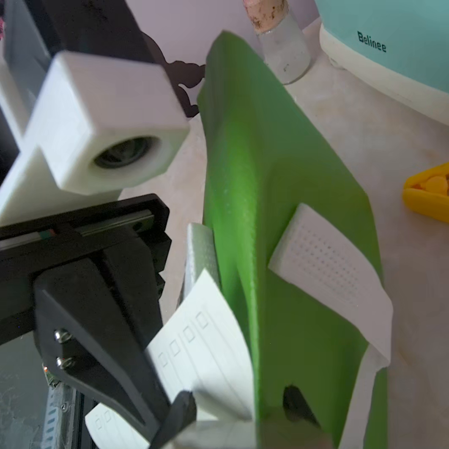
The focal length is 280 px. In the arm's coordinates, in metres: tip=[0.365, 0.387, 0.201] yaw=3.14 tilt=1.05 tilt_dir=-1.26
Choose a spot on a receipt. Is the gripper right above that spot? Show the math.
Receipt: at (200, 351)
Where the gripper would land: (242, 407)
Error right in the image ≈ -0.007 m
Error up in the image ≈ 0.015 m
Image right, in the arm's axes = (cos(yaw), sin(yaw)) = (cos(3.14), sin(3.14)) = (-1.000, 0.002)
Image up, in the arm's axes = (-sin(yaw), cos(yaw)) = (-0.002, -1.000)
Move = error right · image right + error up · image up = -0.007 · (-1.000, 0.002) + 0.015 · (-0.002, -1.000) = (0.007, -0.015) m
Target = tip + move = (0.365, 0.387) + (0.007, -0.015) = (0.372, 0.372) m
Length of the move = √(0.007² + (-0.015)²) = 0.017 m
Lined up (within 0.02 m)? 0.017 < 0.02, so yes
